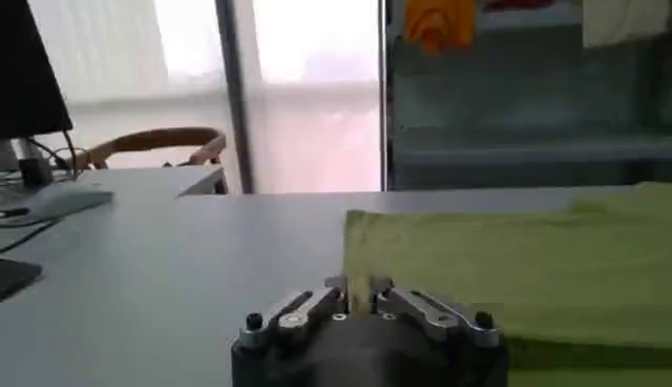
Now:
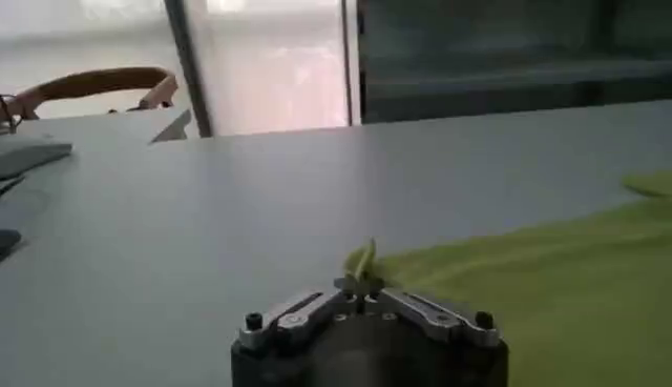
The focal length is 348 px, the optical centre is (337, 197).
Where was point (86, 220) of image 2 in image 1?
[99, 261]
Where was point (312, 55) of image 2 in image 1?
[351, 123]
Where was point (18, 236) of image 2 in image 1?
[40, 269]
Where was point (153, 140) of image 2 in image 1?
[182, 193]
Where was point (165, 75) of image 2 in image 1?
[217, 135]
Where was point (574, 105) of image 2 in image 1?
[622, 183]
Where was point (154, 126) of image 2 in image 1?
[186, 182]
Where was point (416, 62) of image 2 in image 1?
[449, 133]
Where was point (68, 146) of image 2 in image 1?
[109, 194]
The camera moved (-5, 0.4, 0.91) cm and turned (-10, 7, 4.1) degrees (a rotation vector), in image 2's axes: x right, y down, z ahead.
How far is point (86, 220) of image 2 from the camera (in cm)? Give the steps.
Same point in image 1: (99, 261)
Lens distortion: small
Without the rotation = (99, 261) rotated by (10, -7, -4.1) degrees = (41, 222)
Shift in x = 41 - 86 = -45 px
Pixels from centre = 41 - 337 = -296 px
Depth = (focal length × move right - pixels from centre × move ahead) / shift = (348 × (-5) - (-296) × 0.91) / (-45) = (-1740 - (-269.36)) / (-45) = -1470.64 / (-45) = 32.7 cm
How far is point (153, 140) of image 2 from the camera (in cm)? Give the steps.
Same point in image 1: (182, 193)
Lens distortion: small
Without the rotation = (182, 193) rotated by (10, -7, -4.1) degrees = (123, 143)
Shift in x = 123 - 153 = -30 px
Pixels from centre = 123 - 337 = -214 px
Depth = (focal length × move right - pixels from centre × move ahead) / shift = (348 × (-5) - (-214) × 0.91) / (-30) = (-1740 - (-194.74)) / (-30) = -1545.26 / (-30) = 51.5 cm
